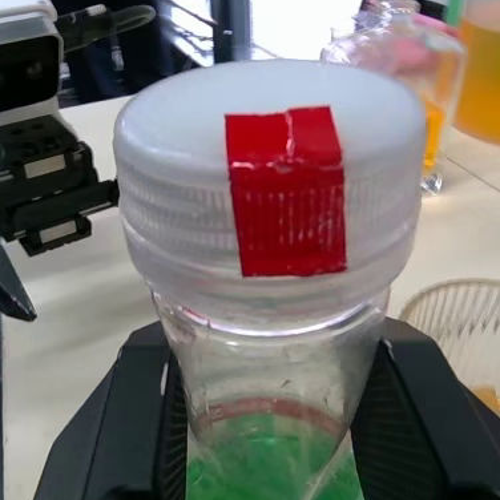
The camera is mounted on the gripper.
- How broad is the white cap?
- About 3.6 cm
